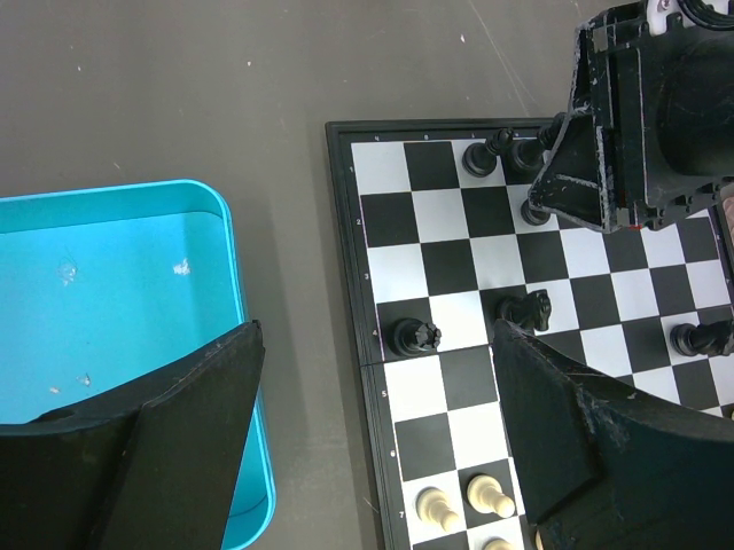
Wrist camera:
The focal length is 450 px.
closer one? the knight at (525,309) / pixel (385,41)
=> The knight at (525,309).
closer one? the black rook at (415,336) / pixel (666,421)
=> Pixel (666,421).
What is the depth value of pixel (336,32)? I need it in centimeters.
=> 32.9 centimeters.
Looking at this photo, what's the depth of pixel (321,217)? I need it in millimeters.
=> 302 millimeters.
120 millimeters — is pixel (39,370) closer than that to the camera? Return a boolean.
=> False
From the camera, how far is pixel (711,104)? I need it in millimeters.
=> 169 millimeters.
